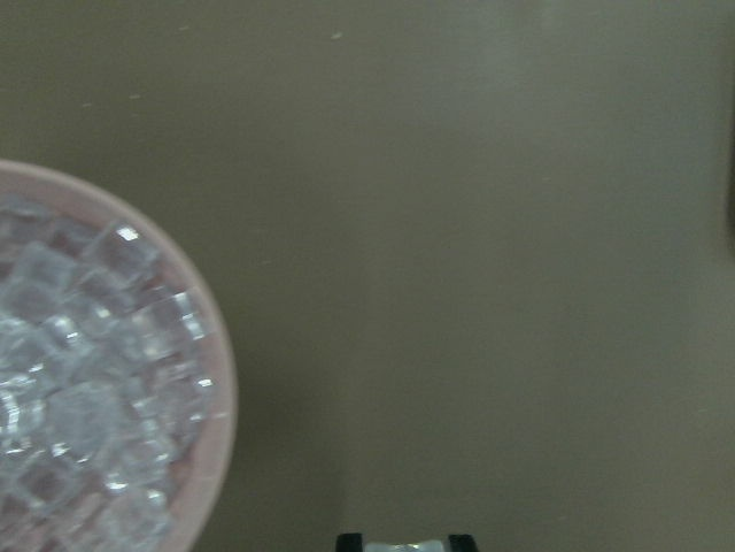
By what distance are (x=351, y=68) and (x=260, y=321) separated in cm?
17.1

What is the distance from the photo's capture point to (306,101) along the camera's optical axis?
33.4cm

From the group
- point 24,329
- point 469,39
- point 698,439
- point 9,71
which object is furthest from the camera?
point 698,439

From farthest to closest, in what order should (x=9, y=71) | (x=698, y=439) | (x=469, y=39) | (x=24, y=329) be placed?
(x=698, y=439)
(x=469, y=39)
(x=9, y=71)
(x=24, y=329)

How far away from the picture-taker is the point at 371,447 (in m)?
0.337

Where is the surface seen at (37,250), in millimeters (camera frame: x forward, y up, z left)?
(226, 12, 140)

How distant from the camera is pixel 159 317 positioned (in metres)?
0.239

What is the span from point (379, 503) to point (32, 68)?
0.323 metres

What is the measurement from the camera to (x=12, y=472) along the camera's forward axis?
0.237 metres

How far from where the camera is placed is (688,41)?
42.7 cm

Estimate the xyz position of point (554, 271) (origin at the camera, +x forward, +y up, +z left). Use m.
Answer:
(0.382, 0.005, -0.133)

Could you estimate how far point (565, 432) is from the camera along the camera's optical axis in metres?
0.379

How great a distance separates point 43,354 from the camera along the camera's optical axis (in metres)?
0.230

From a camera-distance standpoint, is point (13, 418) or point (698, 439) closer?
point (13, 418)

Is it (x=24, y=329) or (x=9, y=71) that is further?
(x=9, y=71)

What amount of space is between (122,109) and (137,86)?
0.016 meters

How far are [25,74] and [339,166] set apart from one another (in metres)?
0.180

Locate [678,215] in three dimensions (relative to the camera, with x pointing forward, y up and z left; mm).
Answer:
(417, 50, -242)

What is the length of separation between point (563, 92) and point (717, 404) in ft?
0.894

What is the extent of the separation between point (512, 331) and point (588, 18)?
24.2cm

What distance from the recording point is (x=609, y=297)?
0.395 metres

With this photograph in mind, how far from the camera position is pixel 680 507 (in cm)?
40.7

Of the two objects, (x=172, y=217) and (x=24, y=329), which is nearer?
(x=24, y=329)
